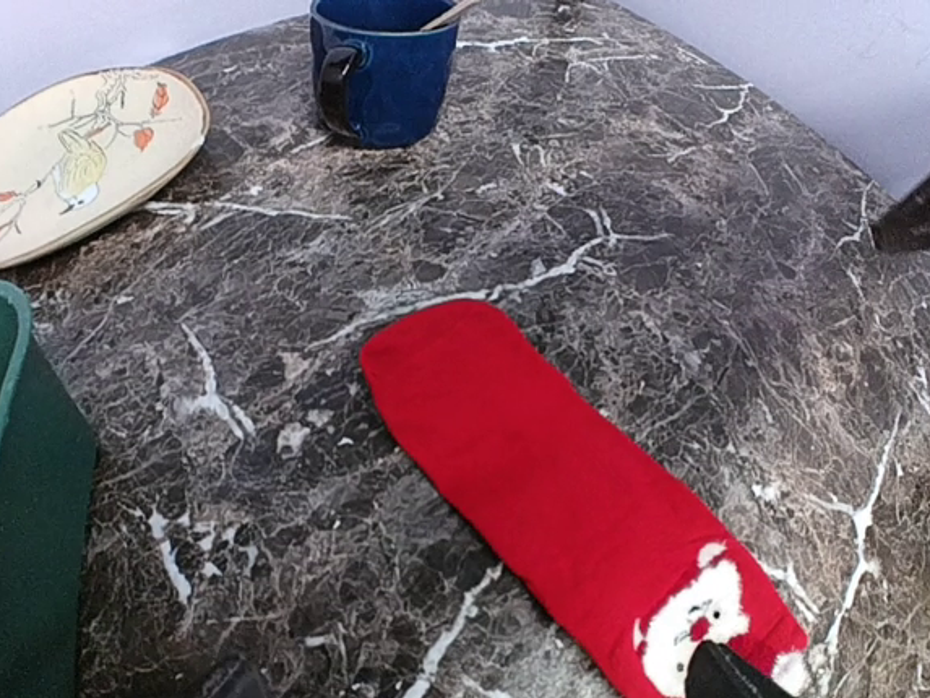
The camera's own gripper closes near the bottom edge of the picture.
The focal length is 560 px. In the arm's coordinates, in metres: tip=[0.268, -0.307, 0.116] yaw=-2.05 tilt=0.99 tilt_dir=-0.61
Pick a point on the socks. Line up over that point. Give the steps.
Socks: at (560, 471)
Going straight down, the gripper lands at: (420, 694)
Error right in the picture ≈ 0.055 m
Error up in the picture ≈ 0.087 m
Picture right, in the arm's axes = (cos(yaw), sin(yaw)) = (cos(-2.05), sin(-2.05)) = (-0.461, -0.887)
Picture up, in the arm's axes = (-sin(yaw), cos(yaw)) = (0.887, -0.461)
Move = error right × picture right + error up × picture up = 0.055 × (-0.461, -0.887) + 0.087 × (0.887, -0.461) = (0.052, -0.089) m
Target = tip + move = (0.268, -0.307) + (0.052, -0.089) = (0.320, -0.396) m
Distance to move = √(0.052² + (-0.089)²) = 0.103 m
Lined up to begin with (within 0.02 m)? 0.103 ≥ 0.02, so no
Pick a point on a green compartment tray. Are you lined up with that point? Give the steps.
Green compartment tray: at (8, 538)
Going straight down, the gripper lands at: (420, 694)
Error right in the picture ≈ -0.129 m
Error up in the picture ≈ 0.025 m
Picture right, in the arm's axes = (cos(yaw), sin(yaw)) = (cos(-2.05), sin(-2.05)) = (-0.461, -0.887)
Picture up, in the arm's axes = (-sin(yaw), cos(yaw)) = (0.887, -0.461)
Move = error right × picture right + error up × picture up = -0.129 × (-0.461, -0.887) + 0.025 × (0.887, -0.461) = (0.082, 0.103) m
Target = tip + move = (0.268, -0.307) + (0.082, 0.103) = (0.350, -0.204) m
Distance to move = √(0.082² + 0.103²) = 0.132 m
Lined up (within 0.02 m)? 0.132 ≥ 0.02, so no
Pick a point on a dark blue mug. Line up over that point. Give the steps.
Dark blue mug: at (385, 68)
Going straight down, the gripper lands at: (420, 694)
Error right in the picture ≈ -0.037 m
Error up in the picture ≈ 0.290 m
Picture right, in the arm's axes = (cos(yaw), sin(yaw)) = (cos(-2.05), sin(-2.05)) = (-0.461, -0.887)
Picture up, in the arm's axes = (-sin(yaw), cos(yaw)) = (0.887, -0.461)
Move = error right × picture right + error up × picture up = -0.037 × (-0.461, -0.887) + 0.290 × (0.887, -0.461) = (0.274, -0.101) m
Target = tip + move = (0.268, -0.307) + (0.274, -0.101) = (0.542, -0.408) m
Distance to move = √(0.274² + (-0.101)²) = 0.292 m
Lined up to begin with (within 0.02 m)? 0.292 ≥ 0.02, so no
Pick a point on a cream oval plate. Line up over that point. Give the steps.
Cream oval plate: at (73, 155)
Going straight down, the gripper lands at: (420, 694)
Error right in the picture ≈ -0.240 m
Error up in the picture ≈ 0.275 m
Picture right, in the arm's axes = (cos(yaw), sin(yaw)) = (cos(-2.05), sin(-2.05)) = (-0.461, -0.887)
Picture up, in the arm's axes = (-sin(yaw), cos(yaw)) = (0.887, -0.461)
Move = error right × picture right + error up × picture up = -0.240 × (-0.461, -0.887) + 0.275 × (0.887, -0.461) = (0.355, 0.086) m
Target = tip + move = (0.268, -0.307) + (0.355, 0.086) = (0.623, -0.221) m
Distance to move = √(0.355² + 0.086²) = 0.365 m
Lined up to begin with (within 0.02 m)? 0.365 ≥ 0.02, so no
